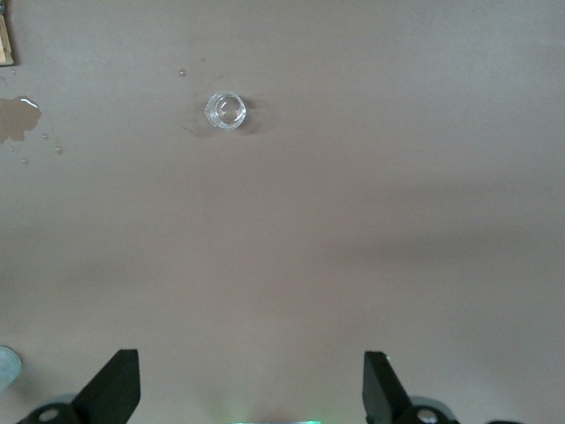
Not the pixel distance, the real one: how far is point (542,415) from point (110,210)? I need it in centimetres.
Roughly 85.0 cm in a straight line.
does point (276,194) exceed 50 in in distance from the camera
no
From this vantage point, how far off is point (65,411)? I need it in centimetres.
Approximately 10.4 cm.
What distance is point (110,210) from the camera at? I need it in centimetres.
I'd estimate 58.3 cm.
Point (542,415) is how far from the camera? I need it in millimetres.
The depth is 705 mm.
